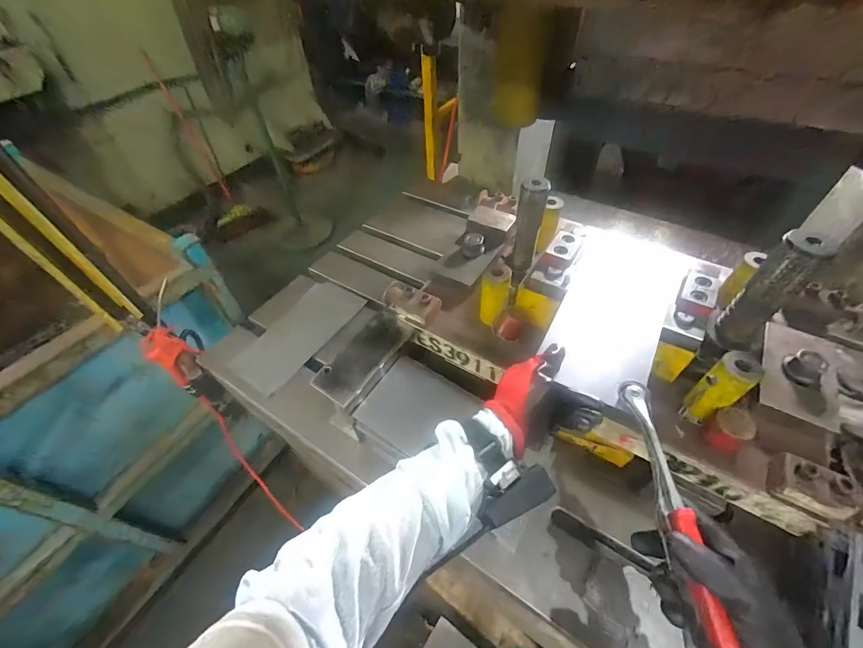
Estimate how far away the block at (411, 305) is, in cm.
59.4
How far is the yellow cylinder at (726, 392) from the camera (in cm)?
43.9
